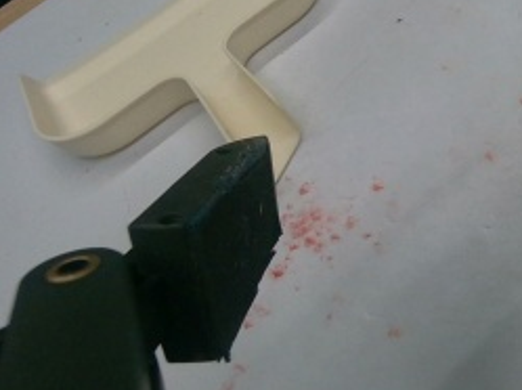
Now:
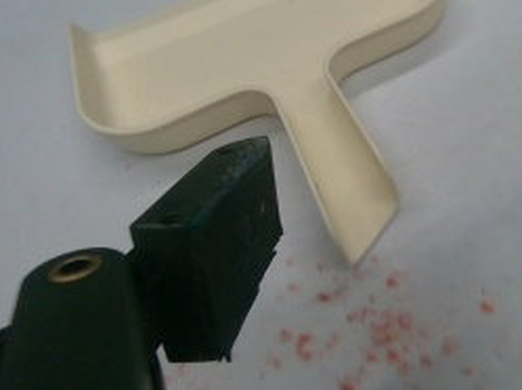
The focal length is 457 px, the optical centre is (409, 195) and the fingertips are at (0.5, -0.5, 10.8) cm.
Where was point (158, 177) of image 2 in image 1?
[112, 172]
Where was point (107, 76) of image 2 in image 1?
[58, 106]
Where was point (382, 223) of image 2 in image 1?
[290, 150]
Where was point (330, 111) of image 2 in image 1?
[241, 85]
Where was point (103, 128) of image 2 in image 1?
[56, 138]
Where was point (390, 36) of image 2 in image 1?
[276, 13]
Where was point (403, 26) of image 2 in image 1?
[285, 2]
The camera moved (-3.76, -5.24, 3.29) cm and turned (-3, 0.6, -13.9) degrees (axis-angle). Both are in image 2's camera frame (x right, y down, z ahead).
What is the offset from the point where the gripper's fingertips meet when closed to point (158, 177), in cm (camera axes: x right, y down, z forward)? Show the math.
Same point in image 1: (112, 172)
Lens distortion: small
With the camera's turn undone = (112, 172) rotated by (3, -0.6, 13.9) degrees = (120, 75)
Disparity in y = 75 - 177 = -102 px
Pixels from centre = 75 - 195 = -120 px
Depth = (focal length × move down - pixels from centre × move ahead) / disparity = (457 × (-5.24) - (-120) × 3.29) / (-102) = (-2394.68 - (-394.8)) / (-102) = -1999.88 / (-102) = 19.6 cm
Right of the camera = (x - centre x) × depth / focal length = (158 - 409) × 19.6 / 457 = -10.8 cm
Down from the camera = (y - centre y) × depth / focal length = (177 - 195) × 19.6 / 457 = -0.8 cm
From the fingertips = (right, down, depth) - fingertips = (-10.8, -0.8, 19.6) - (0.5, -0.5, 10.8) = (-11.3, -0.3, 8.8) cm
If I closed now, would that point be between the fingertips? no
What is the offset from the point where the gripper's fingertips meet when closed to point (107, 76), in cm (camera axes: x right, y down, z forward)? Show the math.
Same point in image 1: (58, 106)
Lens distortion: small
With the camera's turn undone = (58, 106) rotated by (3, -0.6, 13.9) degrees = (80, -5)
Disparity in y = -5 - 76 = -81 px
Pixels from centre = -5 - 195 = -200 px
Depth = (focal length × move down - pixels from centre × move ahead) / disparity = (457 × (-5.24) - (-200) × 3.29) / (-81) = (-2394.68 - (-658)) / (-81) = -1736.68 / (-81) = 21.4 cm
Right of the camera ≈ -14.3 cm
Down from the camera ≈ -5.6 cm
From the fingertips = (right, down, depth) - fingertips = (-14.3, -5.6, 21.4) - (0.5, -0.5, 10.8) = (-14.8, -5.1, 10.6) cm
If I closed now, would that point be between the fingertips? no
